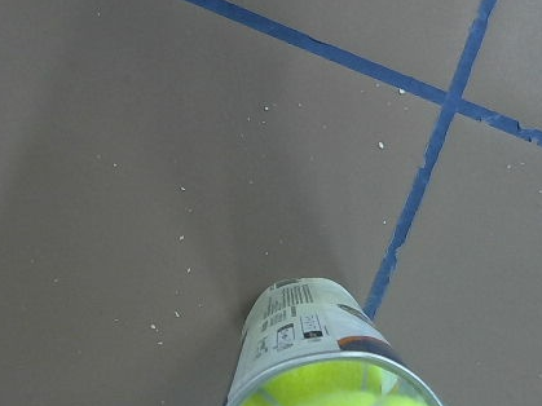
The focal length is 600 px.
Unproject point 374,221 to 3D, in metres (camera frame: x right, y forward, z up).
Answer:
(0.067, 0.385, -0.012)

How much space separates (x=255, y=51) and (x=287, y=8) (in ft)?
0.11

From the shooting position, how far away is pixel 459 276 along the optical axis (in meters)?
0.39

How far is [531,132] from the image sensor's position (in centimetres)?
38.2

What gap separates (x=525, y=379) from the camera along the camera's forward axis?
1.263 feet

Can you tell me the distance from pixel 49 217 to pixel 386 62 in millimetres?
236

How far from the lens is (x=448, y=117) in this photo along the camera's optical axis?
1.256 feet

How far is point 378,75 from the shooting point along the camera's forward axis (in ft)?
1.26

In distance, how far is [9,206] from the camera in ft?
1.28

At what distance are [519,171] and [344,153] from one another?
11.6 centimetres

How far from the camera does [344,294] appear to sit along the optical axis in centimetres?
33.6

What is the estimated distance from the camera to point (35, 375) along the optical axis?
392 millimetres

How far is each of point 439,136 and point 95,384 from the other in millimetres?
270

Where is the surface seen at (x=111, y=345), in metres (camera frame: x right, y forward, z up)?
(-0.100, 0.390, -0.090)

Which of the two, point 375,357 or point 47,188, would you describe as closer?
point 375,357

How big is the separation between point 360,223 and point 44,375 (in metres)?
0.22

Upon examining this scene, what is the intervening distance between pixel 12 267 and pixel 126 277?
2.77 inches

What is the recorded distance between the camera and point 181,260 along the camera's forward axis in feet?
1.27

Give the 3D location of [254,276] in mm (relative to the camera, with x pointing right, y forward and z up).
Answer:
(-11, 388, -47)
